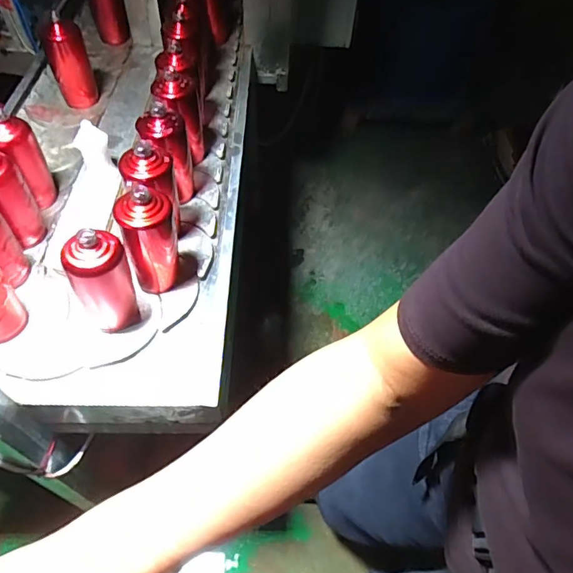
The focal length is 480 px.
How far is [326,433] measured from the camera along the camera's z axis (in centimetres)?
31.5

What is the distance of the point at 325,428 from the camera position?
0.32 m

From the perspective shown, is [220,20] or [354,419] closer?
[354,419]

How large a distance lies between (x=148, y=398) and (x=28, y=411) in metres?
0.23

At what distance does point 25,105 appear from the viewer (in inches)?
46.06

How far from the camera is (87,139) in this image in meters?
0.93

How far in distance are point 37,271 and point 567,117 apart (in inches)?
33.57

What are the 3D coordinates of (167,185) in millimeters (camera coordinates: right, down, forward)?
(-197, -169, 804)

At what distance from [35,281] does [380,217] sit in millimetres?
1505

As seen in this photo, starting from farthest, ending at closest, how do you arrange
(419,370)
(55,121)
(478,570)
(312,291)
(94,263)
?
(312,291), (55,121), (94,263), (478,570), (419,370)

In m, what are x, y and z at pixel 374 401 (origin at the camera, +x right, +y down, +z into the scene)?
(0.058, 0.075, 0.316)

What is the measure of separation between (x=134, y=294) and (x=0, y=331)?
20.7cm

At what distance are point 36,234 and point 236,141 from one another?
0.46 metres

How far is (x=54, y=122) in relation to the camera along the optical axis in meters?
1.15

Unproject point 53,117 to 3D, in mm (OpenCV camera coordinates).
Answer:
(-550, -400, 1149)

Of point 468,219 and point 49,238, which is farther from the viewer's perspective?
point 468,219

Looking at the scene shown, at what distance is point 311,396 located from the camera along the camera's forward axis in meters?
0.33

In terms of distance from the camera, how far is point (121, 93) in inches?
47.26

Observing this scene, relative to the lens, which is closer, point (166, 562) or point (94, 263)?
point (166, 562)

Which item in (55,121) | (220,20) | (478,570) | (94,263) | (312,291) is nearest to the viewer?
(478,570)

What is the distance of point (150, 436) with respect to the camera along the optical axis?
884 mm

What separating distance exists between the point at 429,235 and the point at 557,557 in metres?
1.87

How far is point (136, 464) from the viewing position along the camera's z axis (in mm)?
898
